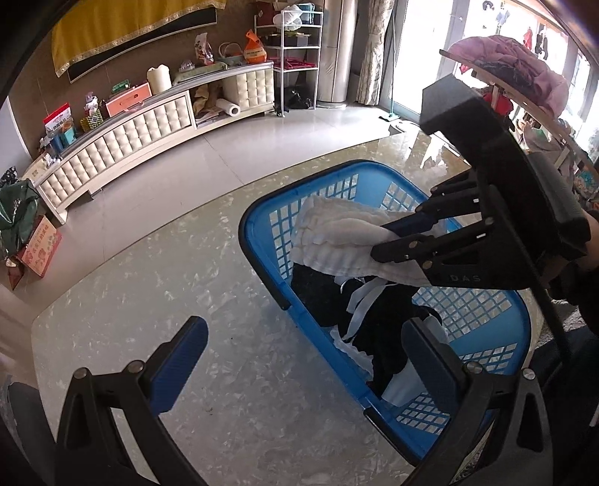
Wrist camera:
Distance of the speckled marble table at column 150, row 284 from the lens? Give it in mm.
Maybe 281 mm.
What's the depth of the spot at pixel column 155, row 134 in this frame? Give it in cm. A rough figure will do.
Around 101 cm.
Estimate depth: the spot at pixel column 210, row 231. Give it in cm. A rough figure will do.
Maybe 34 cm.
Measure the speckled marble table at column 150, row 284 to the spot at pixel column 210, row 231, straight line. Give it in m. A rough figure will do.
About 0.13 m.
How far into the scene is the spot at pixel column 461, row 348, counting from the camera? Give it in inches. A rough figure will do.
It's roughly 9 in from the lens.
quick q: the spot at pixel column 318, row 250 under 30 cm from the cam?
yes
